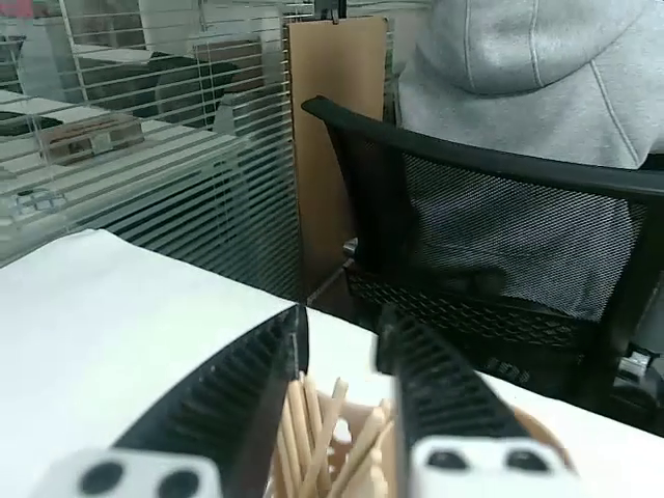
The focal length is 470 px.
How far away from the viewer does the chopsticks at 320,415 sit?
I'd say 22.4 cm.
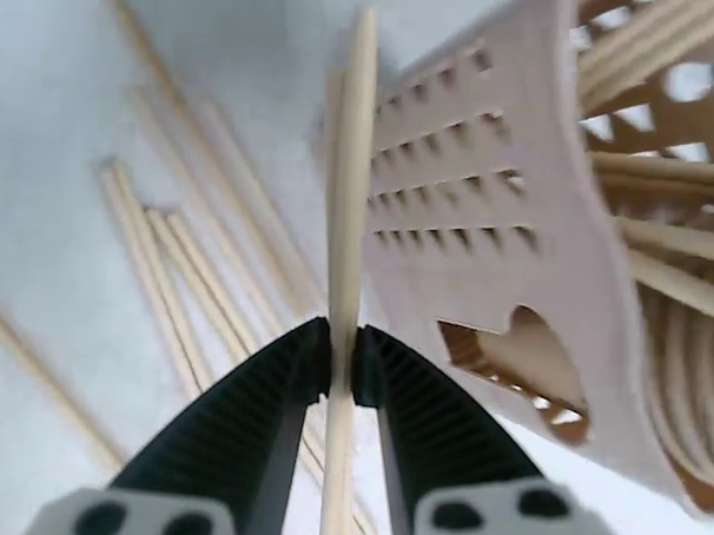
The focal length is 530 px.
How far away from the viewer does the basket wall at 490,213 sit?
I'd say 14.7 cm.
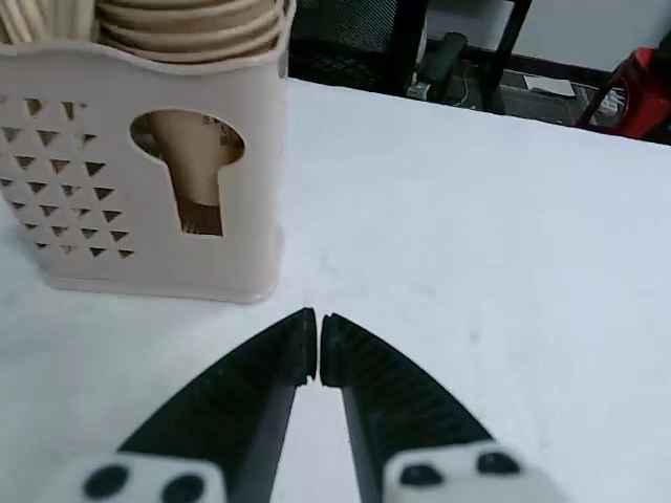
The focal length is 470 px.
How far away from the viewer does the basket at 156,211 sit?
I'd say 23.1 cm.
